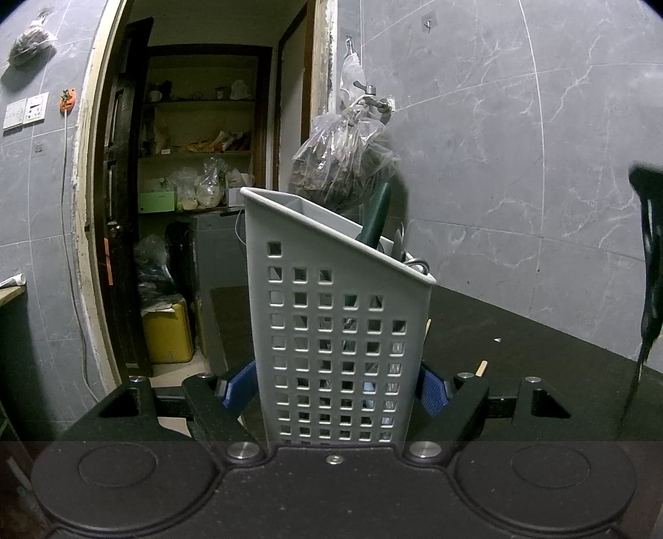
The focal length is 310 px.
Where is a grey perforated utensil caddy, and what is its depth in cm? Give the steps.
Position in the image: (338, 340)
Edges: (251, 322), (429, 307)
Apparent span = sqrt((429 - 251)**2 + (322 - 307)**2) = 179 px
Physical span ~ 6.6 cm
Depth = focal length * physical span / apparent span = 310 * 6.6 / 179 = 11.4 cm
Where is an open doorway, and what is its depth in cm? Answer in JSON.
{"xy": [195, 207], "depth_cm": 187.9}
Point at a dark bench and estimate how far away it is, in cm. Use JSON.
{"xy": [518, 344], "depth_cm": 37.6}
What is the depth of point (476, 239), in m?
0.575
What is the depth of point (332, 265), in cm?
10.6
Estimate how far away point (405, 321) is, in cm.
10.9
